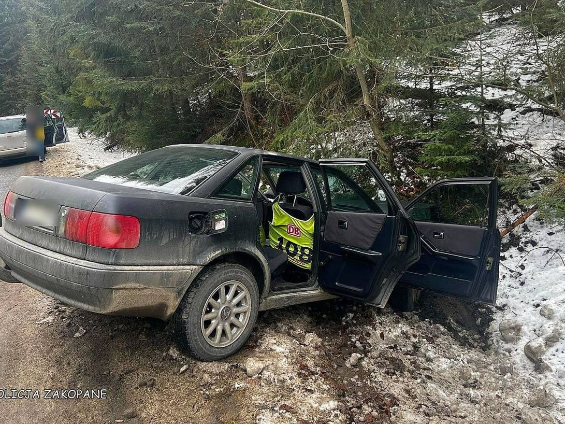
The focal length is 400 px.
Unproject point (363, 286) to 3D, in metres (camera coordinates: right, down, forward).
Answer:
(0.75, 0.68, 3.64)

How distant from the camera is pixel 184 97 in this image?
1073 cm

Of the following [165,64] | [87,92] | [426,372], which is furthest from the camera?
[87,92]

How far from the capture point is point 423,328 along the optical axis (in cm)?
430

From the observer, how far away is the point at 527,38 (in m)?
6.39

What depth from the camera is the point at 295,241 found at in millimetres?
3750

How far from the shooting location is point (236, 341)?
123 inches

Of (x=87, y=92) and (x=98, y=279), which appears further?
(x=87, y=92)

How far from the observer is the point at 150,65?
409 inches

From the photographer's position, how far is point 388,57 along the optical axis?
6.17 meters

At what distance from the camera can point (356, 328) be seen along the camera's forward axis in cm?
404

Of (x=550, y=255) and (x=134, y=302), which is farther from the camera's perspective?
(x=550, y=255)

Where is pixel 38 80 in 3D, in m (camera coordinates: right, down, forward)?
(-18.67, -10.06, 30.86)

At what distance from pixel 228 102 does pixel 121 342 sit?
8.61 m

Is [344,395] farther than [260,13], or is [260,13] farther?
[260,13]

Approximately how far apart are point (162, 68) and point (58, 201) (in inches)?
332

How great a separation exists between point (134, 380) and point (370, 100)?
226 inches

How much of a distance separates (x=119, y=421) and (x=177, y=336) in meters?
0.60

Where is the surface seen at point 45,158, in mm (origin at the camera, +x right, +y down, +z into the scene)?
(-7919, -1794, 13485)

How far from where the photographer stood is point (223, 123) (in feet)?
36.7

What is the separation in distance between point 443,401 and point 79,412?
105 inches

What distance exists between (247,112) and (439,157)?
606 centimetres

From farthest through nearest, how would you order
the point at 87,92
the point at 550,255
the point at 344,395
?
the point at 87,92 > the point at 550,255 > the point at 344,395
